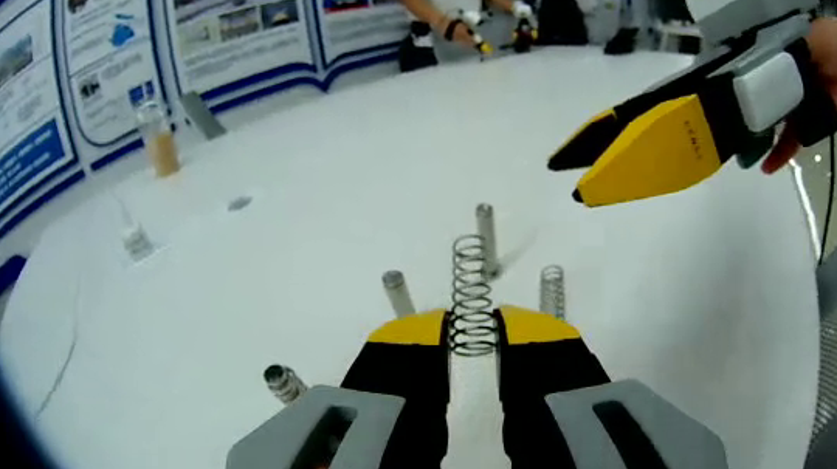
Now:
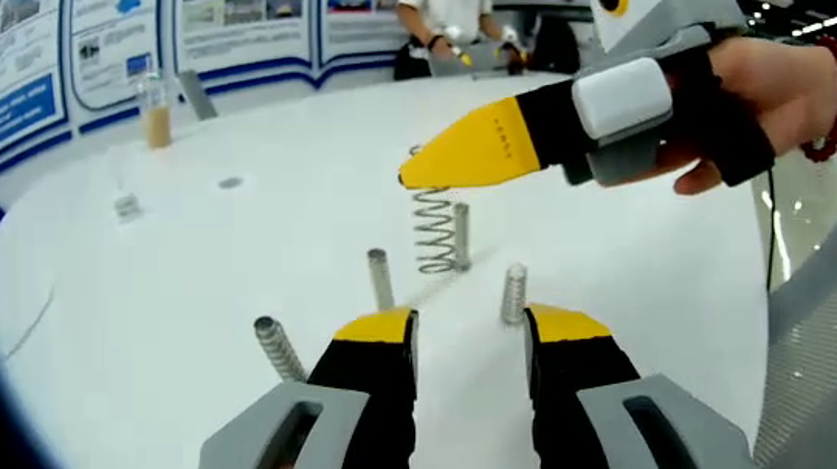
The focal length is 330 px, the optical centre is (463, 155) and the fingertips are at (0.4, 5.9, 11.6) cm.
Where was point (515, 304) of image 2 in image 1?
[553, 306]
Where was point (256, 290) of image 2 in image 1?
[272, 319]
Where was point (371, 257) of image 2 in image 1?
[386, 282]
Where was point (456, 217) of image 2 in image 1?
[480, 220]
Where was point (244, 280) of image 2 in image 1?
[260, 305]
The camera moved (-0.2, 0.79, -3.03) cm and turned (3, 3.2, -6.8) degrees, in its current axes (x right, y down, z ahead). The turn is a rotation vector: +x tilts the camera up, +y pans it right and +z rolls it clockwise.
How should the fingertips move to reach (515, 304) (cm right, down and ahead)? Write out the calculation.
In image 1: (553, 306)
Lens distortion: too large to triangulate
Depth ≈ 21.1 cm
Right of the camera ≈ 3.6 cm
Down from the camera ≈ 10.4 cm
Offset = (right, down, depth) - fingertips = (3.6, 10.4, 21.1) - (0.4, 5.9, 11.6) = (3.2, 4.5, 9.5) cm
Between the fingers? no
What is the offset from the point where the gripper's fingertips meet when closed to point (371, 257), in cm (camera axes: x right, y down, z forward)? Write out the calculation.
In image 1: (386, 282)
Lens distortion: small
With the camera's turn undone = (386, 282) rotated by (-3, -3.2, 6.8) degrees = (348, 293)
Disparity in y = 293 - 257 = 36 px
Pixels from centre = 293 - 155 = 138 px
Depth = (focal length × move down - pixels from centre × move ahead) / disparity = (330 × 0.79 - 138 × (-3.03)) / 36 = (260.7 - (-418.14)) / 36 = 678.84 / 36 = 18.9 cm
Right of the camera ≈ -5.6 cm
Down from the camera ≈ 6.3 cm
Offset = (right, down, depth) - fingertips = (-5.6, 6.3, 18.9) - (0.4, 5.9, 11.6) = (-6.0, 0.4, 7.3) cm
Between the fingers? no
